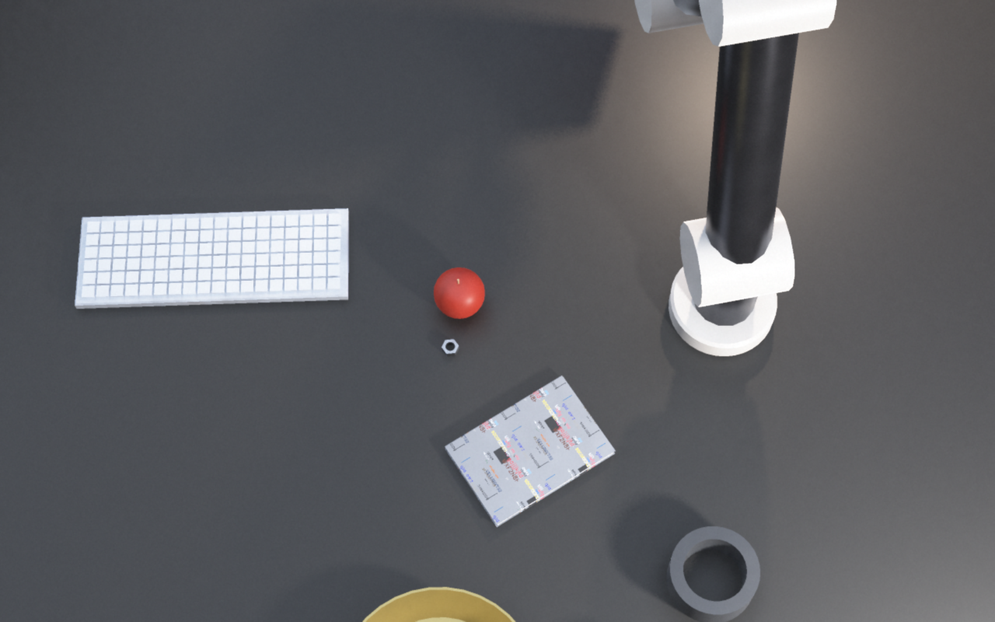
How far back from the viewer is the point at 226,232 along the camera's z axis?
6.971 feet

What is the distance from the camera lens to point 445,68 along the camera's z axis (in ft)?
7.37

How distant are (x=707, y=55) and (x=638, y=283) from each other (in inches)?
14.59

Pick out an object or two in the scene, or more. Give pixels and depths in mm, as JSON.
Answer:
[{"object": "keyboard", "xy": [213, 258], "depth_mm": 2113}]

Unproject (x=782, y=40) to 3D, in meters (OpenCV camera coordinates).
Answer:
(0.288, -0.274, 1.611)

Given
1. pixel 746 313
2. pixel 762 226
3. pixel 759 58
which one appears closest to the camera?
pixel 759 58

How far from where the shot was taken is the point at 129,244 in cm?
212.2

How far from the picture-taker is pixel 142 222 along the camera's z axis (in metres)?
2.13

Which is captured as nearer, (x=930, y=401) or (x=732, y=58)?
(x=732, y=58)

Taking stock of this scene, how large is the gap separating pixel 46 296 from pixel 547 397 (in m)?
0.68

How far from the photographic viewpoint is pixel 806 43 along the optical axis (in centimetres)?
225.5

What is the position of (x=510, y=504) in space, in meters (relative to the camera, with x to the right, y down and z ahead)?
(0.016, 0.240, 1.974)

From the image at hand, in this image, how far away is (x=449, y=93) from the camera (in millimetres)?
2228

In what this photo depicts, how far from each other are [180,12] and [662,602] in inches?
42.55

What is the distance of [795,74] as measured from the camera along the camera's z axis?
2235mm

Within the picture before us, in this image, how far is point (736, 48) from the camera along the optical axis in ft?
5.34

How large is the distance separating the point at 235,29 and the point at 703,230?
784mm

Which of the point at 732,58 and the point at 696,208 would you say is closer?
the point at 732,58
